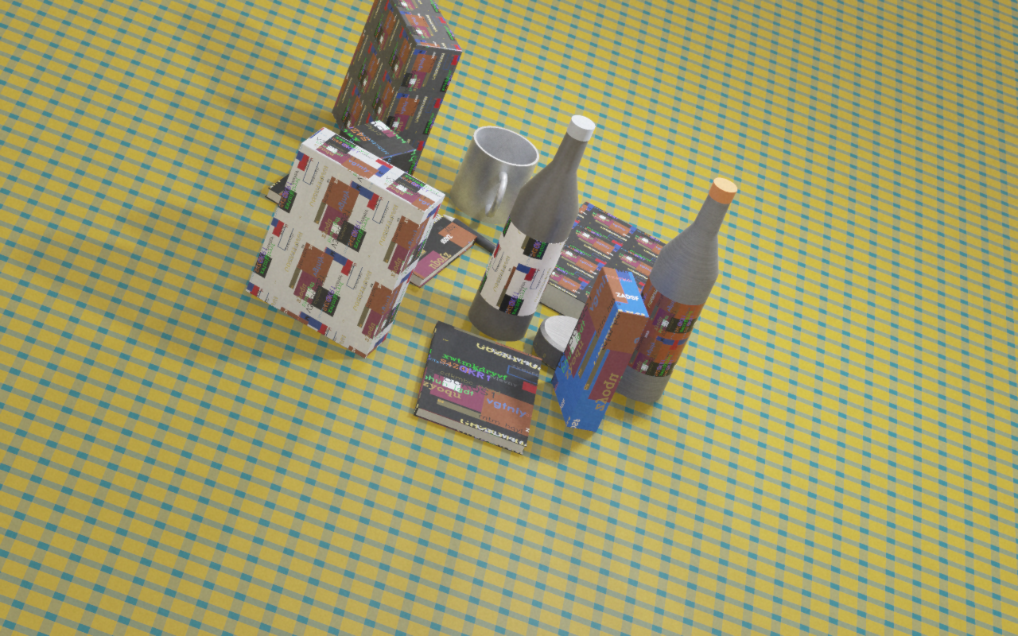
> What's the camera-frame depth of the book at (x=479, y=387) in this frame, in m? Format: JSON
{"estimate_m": 3.72}
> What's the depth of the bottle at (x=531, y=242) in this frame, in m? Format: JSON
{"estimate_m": 3.78}
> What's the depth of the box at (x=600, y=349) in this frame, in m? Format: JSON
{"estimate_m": 3.69}
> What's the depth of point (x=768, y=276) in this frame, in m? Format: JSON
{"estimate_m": 4.23}
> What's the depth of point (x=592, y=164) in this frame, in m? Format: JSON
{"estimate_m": 4.31}
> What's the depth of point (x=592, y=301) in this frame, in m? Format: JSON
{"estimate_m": 3.74}
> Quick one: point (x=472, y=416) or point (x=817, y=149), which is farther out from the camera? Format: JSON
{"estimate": "point (x=817, y=149)"}
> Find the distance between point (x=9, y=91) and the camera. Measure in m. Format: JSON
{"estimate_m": 3.92}
